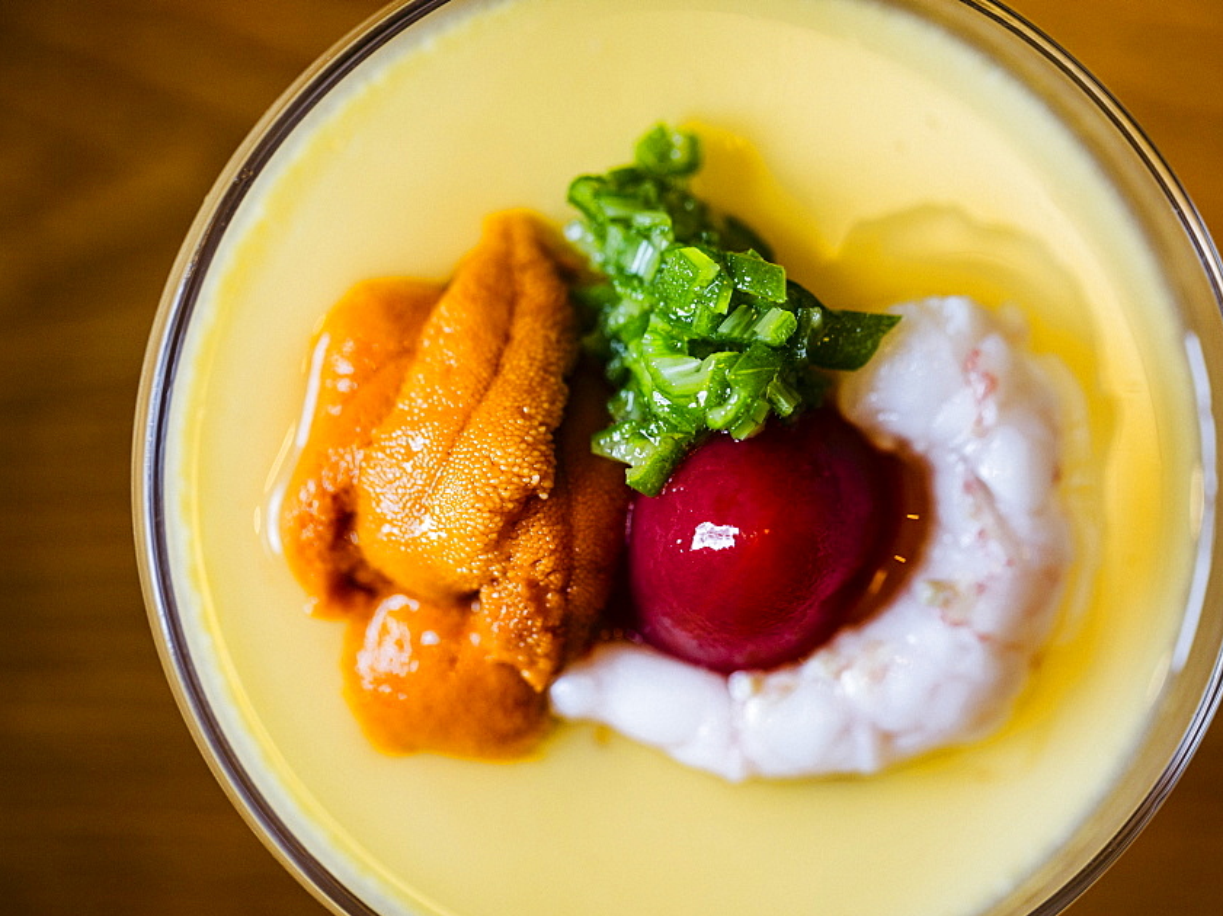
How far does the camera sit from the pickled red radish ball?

10.9 centimeters

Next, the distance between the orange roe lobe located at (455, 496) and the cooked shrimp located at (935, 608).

3.3 centimeters

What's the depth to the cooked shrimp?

11.0 centimeters

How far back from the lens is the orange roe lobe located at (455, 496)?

10.8 centimeters

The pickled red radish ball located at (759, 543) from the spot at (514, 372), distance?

2.0 centimeters

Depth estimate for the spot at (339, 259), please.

11.8 centimeters

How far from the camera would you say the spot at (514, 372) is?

11.0 centimeters

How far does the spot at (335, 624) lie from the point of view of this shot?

11.8 centimeters

